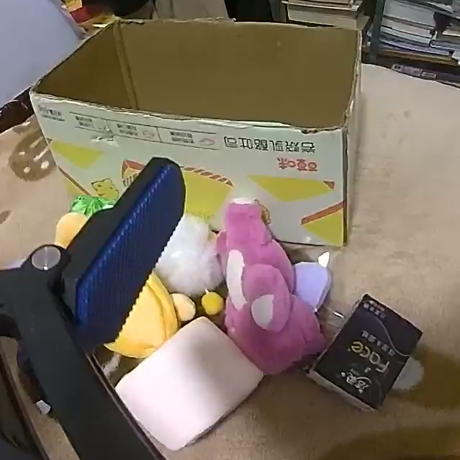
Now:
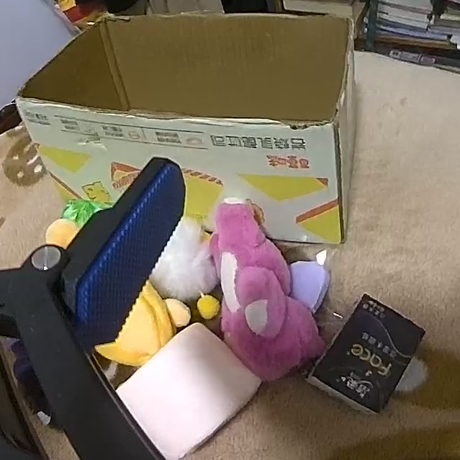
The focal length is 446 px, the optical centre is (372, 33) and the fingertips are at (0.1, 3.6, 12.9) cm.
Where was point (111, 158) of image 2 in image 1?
[124, 155]
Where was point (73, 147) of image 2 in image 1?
[85, 144]
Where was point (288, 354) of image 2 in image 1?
[291, 349]
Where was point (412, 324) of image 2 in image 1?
[410, 325]
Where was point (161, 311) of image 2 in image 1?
[168, 304]
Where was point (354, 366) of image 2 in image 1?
[354, 362]
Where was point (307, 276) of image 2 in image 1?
[310, 277]
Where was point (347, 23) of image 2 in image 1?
[356, 35]
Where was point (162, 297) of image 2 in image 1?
[169, 291]
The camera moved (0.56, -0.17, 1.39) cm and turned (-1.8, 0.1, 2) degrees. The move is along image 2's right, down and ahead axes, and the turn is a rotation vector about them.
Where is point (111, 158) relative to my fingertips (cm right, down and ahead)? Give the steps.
In image 1: (124, 155)
Lens distortion: too large to triangulate
Depth by eye ~ 25.9 cm
Right of the camera ~ -17.9 cm
Down from the camera ~ 8.6 cm
Offset = (right, down, depth) - fingertips = (-17.9, 8.6, 25.9) - (0.1, 3.6, 12.9) = (-18.0, 5.0, 13.0) cm
Would closing now pinch that exact spot? no
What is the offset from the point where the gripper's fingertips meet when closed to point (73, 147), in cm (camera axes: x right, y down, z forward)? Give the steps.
In image 1: (85, 144)
Lens distortion: too large to triangulate
Depth by eye ~ 25.7 cm
Right of the camera ~ -21.4 cm
Down from the camera ~ 8.2 cm
Offset = (right, down, depth) - fingertips = (-21.4, 8.2, 25.7) - (0.1, 3.6, 12.9) = (-21.5, 4.6, 12.8) cm
Would closing now pinch that exact spot? no
